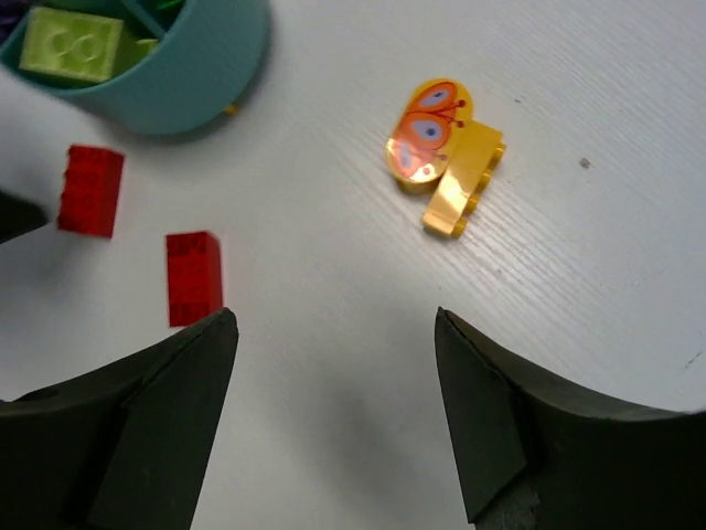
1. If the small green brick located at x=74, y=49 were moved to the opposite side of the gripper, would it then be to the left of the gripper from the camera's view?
No
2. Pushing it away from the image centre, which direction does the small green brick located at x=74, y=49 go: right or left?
Left
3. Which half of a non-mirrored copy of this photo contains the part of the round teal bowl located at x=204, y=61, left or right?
Left
